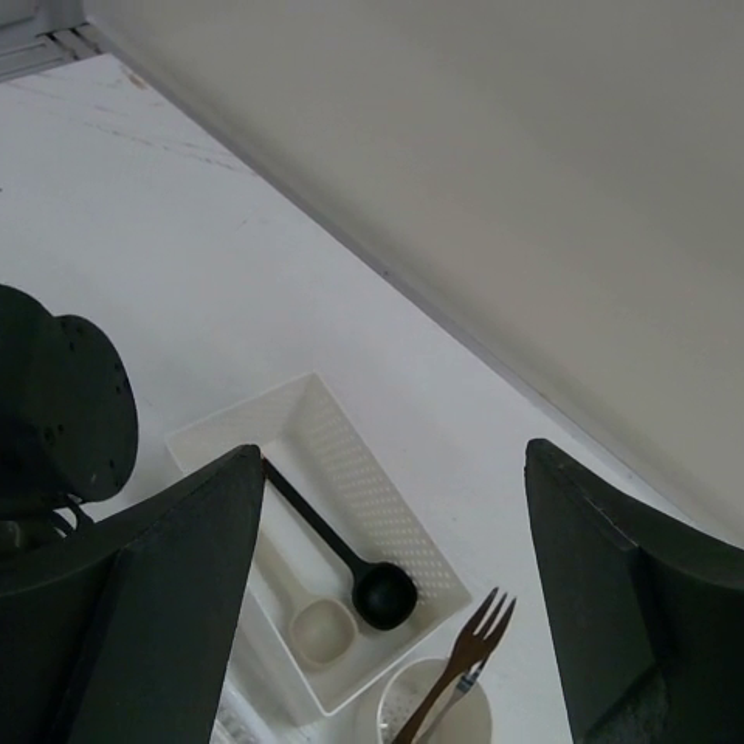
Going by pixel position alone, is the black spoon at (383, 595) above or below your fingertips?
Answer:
below
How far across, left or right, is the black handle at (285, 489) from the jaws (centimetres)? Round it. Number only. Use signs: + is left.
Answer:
10
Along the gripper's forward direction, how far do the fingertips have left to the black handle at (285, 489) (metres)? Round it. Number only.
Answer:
0.16
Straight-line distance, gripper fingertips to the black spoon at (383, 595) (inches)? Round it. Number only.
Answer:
13
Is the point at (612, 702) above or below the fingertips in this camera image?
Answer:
below
